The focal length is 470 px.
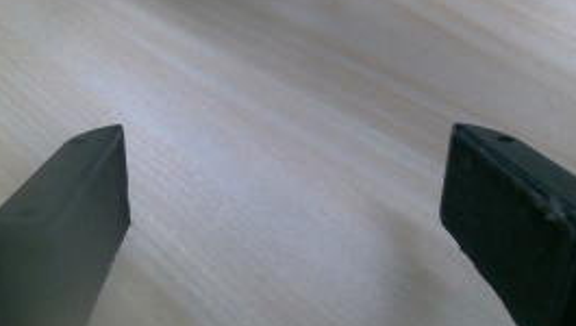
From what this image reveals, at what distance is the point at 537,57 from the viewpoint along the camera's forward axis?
0.15m

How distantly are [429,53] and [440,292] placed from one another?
0.243 ft

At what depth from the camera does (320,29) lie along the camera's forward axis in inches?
6.18

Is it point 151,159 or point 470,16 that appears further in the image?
point 470,16

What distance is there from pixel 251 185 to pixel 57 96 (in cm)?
6.9

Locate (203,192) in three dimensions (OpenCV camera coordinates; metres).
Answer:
(-0.024, 0.008, 0.132)

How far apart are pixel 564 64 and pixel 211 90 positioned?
0.11m

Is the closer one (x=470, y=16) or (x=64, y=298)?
(x=64, y=298)

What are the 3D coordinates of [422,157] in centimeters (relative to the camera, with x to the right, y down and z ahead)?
(3.8, -0.2, 13.9)

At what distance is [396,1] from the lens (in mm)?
163

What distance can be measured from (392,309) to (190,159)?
0.07m

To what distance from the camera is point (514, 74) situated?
0.495 ft

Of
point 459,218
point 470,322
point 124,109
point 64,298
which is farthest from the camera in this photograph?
point 124,109

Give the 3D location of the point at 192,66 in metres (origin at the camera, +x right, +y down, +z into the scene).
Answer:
(-0.031, -0.031, 0.150)

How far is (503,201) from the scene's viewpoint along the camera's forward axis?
0.277 feet

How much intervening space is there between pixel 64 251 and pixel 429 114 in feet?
0.36

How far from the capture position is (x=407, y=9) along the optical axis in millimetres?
161

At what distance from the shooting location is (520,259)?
82 mm

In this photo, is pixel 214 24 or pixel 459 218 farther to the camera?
pixel 214 24

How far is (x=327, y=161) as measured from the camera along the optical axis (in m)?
0.14

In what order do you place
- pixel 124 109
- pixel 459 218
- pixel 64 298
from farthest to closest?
pixel 124 109
pixel 459 218
pixel 64 298

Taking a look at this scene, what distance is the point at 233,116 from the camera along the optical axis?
0.467 feet

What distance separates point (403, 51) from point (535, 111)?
0.04 meters
